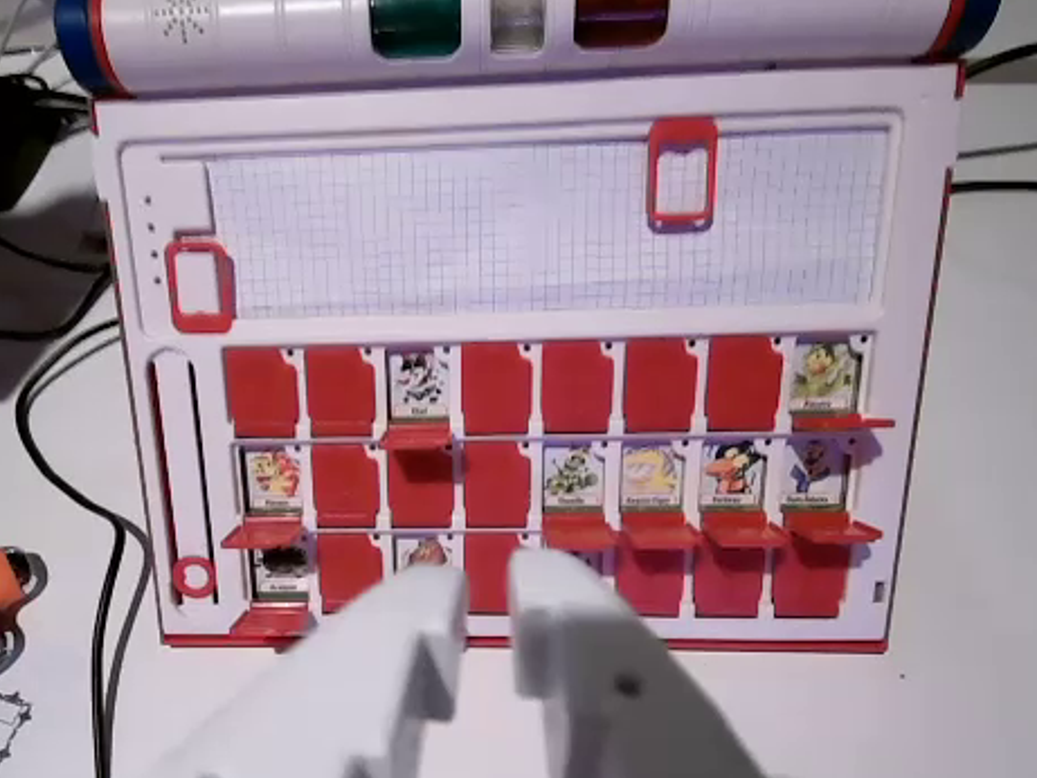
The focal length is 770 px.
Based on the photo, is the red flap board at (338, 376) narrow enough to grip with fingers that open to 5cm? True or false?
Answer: true
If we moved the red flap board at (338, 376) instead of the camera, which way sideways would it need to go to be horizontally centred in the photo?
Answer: right
